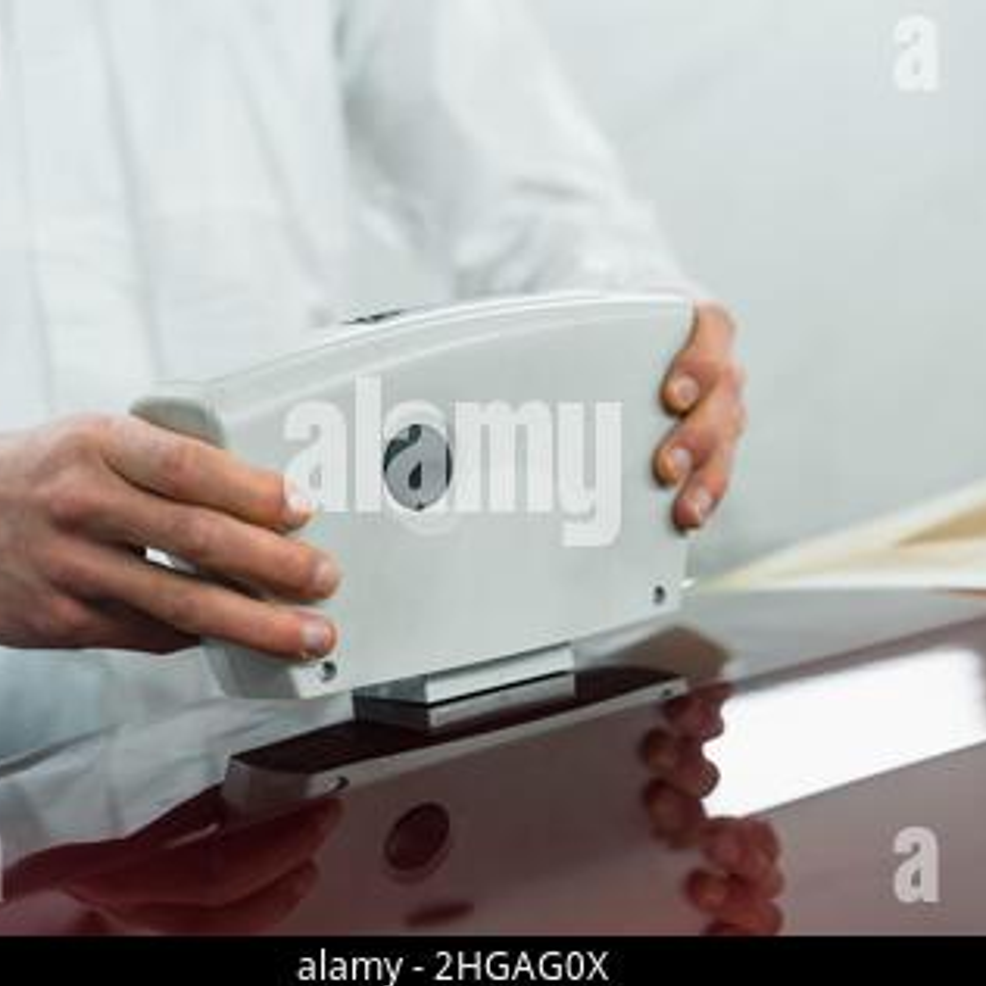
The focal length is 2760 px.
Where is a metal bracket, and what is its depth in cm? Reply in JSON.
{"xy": [472, 691], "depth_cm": 115.4}
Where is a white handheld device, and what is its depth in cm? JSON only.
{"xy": [466, 488], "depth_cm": 111.7}
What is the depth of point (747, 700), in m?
1.160
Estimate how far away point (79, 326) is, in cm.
150.6
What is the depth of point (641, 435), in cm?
118.4
